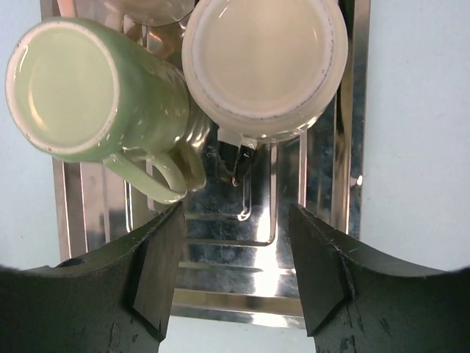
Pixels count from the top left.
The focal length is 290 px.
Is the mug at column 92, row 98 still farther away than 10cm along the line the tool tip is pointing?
no
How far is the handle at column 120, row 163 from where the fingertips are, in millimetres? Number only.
76
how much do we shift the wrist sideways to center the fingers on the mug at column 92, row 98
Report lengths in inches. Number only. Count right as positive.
-3.0
